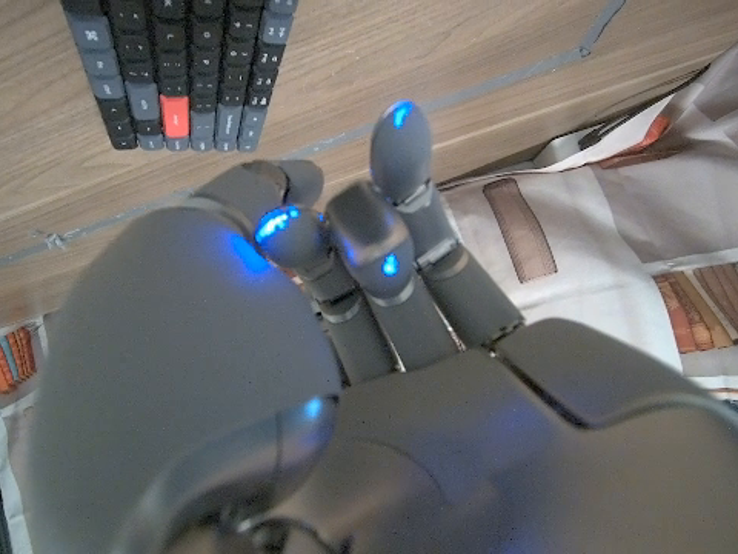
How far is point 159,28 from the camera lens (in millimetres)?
174

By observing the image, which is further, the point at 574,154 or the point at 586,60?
the point at 574,154

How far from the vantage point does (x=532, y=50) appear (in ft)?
1.088

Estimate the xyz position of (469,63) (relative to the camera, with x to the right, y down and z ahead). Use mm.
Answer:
(87, -173, 320)

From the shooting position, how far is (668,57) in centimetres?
42.6

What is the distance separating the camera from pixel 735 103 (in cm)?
52.6

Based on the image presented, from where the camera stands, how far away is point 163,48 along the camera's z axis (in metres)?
0.186

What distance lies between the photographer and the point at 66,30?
0.581 feet

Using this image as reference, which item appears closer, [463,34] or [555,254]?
[463,34]

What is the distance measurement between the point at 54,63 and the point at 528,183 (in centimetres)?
57.4

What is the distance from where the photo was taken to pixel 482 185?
578 millimetres

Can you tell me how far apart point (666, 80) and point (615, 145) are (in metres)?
0.079

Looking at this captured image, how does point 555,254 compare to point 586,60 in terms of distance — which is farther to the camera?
point 555,254

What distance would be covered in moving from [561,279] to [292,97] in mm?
437

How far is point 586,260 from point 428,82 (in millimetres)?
349

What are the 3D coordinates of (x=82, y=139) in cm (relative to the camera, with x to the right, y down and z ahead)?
(-22.9, -10.1, 25.3)

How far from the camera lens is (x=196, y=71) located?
8.07 inches

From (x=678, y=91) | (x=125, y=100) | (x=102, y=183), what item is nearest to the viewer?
(x=125, y=100)

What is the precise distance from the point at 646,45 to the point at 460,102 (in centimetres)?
19.1

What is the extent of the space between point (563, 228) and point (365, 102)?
14.44 inches

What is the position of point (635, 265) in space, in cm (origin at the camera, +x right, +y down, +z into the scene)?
(36.0, -1.4, 51.0)

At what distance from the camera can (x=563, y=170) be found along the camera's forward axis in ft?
1.838

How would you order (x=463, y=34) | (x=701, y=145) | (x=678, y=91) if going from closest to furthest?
(x=463, y=34) < (x=678, y=91) < (x=701, y=145)
